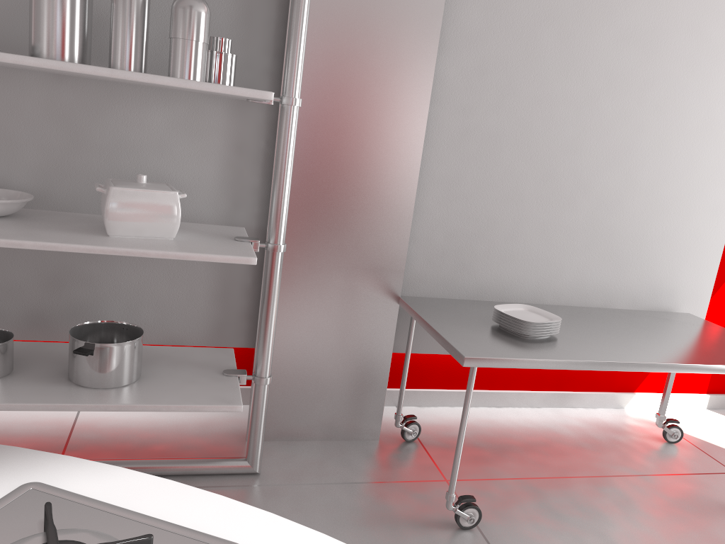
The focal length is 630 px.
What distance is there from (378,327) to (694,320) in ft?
5.09

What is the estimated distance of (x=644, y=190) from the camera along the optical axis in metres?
2.97

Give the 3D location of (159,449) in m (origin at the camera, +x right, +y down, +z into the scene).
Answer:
(-0.82, 0.72, 2.54)

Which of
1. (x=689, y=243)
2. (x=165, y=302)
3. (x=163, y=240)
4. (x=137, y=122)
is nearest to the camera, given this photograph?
(x=163, y=240)

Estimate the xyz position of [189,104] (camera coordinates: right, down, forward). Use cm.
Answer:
(-65, -63, 237)

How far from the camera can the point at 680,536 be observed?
242cm

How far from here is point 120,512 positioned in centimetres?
74

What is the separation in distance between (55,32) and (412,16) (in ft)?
4.19

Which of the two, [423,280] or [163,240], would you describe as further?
[423,280]

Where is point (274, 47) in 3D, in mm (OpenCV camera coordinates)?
(-336, -857, 2393)

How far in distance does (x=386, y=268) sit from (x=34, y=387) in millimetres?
1376

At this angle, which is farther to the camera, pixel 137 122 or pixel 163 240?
pixel 137 122

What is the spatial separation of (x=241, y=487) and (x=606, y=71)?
91.2 inches

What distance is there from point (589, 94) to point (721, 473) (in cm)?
189

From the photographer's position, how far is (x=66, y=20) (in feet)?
5.94

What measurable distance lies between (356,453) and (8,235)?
1608mm

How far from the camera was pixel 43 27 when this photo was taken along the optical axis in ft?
5.91

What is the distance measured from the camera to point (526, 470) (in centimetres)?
277

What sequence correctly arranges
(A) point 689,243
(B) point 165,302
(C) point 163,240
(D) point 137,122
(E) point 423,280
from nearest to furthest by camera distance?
(C) point 163,240, (D) point 137,122, (B) point 165,302, (E) point 423,280, (A) point 689,243

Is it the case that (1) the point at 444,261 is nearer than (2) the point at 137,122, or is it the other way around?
(2) the point at 137,122

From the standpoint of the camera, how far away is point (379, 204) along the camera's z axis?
8.47 feet

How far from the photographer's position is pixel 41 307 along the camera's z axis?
7.92 ft

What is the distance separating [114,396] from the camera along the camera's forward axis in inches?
80.5
